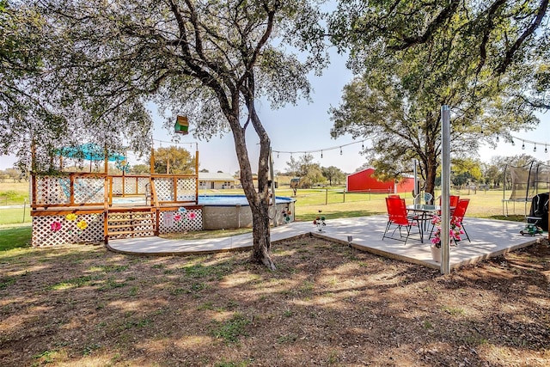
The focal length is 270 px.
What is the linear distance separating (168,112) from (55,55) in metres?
2.91

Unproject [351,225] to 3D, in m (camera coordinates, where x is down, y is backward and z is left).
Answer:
(1.21, -7.85, -2.19)

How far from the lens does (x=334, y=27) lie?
4781mm

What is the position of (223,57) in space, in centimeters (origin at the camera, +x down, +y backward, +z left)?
(-242, -523, 98)

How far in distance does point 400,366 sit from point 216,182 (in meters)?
38.1

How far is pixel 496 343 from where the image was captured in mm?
2410

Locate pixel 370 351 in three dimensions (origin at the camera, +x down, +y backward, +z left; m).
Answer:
(1.41, -2.30, -0.81)

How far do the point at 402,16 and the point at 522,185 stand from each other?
25.2ft

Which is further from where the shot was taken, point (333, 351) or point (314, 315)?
point (314, 315)

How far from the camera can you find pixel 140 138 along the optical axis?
5637 millimetres

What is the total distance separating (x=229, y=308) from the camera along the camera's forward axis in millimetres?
3080

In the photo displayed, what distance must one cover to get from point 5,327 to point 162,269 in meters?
2.02

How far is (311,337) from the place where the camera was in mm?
2504

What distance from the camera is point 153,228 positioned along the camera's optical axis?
7.58 metres

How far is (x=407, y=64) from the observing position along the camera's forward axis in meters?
6.46

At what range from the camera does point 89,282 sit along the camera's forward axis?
4.02 meters

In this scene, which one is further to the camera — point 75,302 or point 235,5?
point 235,5

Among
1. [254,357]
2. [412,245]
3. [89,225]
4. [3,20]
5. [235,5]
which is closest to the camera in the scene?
[254,357]

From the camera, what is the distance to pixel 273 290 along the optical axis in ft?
11.8

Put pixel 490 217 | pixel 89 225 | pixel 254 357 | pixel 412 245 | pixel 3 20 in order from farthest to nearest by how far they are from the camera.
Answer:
1. pixel 490 217
2. pixel 89 225
3. pixel 412 245
4. pixel 3 20
5. pixel 254 357

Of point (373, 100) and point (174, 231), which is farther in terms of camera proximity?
point (373, 100)

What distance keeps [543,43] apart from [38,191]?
36.6ft

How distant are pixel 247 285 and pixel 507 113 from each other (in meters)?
10.3
